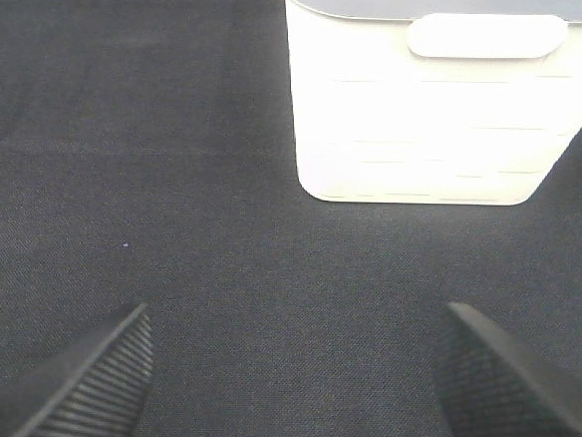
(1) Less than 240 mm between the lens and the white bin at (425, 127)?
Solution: No
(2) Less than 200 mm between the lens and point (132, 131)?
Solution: No
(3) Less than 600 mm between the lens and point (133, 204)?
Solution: Yes
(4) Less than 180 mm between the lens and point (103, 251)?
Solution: No
